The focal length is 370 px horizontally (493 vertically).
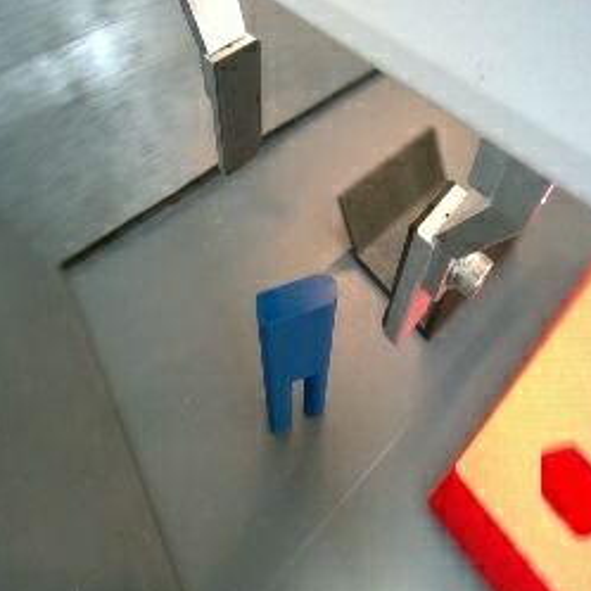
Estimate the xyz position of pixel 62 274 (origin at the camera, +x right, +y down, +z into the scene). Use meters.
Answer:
(-0.196, -0.013, 0.307)

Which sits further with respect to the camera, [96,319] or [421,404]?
[96,319]

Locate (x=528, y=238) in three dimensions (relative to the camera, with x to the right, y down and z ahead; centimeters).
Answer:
(20.8, -3.8, 33.5)

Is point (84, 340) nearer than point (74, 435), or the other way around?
point (74, 435)

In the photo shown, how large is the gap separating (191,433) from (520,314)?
26.2 centimetres

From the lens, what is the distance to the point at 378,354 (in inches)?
11.01

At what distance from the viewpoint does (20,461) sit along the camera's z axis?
185 mm

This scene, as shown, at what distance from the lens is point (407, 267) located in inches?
4.35

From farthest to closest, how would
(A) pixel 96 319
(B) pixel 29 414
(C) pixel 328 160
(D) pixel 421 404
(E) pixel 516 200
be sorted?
1. (C) pixel 328 160
2. (A) pixel 96 319
3. (D) pixel 421 404
4. (B) pixel 29 414
5. (E) pixel 516 200

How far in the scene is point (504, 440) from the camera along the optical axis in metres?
0.198

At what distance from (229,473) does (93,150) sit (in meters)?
0.237

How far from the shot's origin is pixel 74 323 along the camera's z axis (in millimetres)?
274

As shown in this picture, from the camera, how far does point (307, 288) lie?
179 mm

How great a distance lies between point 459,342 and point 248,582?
19.5 centimetres

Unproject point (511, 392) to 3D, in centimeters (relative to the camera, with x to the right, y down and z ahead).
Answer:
(12.2, 4.1, 21.1)

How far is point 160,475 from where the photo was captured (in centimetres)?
23.7

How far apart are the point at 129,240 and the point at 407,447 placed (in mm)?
264

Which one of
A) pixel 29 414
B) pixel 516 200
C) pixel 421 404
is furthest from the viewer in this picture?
pixel 421 404

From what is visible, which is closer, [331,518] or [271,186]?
[331,518]

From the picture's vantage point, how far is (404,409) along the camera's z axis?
260mm

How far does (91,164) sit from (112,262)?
0.065 metres

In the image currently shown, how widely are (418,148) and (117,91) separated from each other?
0.272 m

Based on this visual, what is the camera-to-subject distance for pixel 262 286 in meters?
0.309
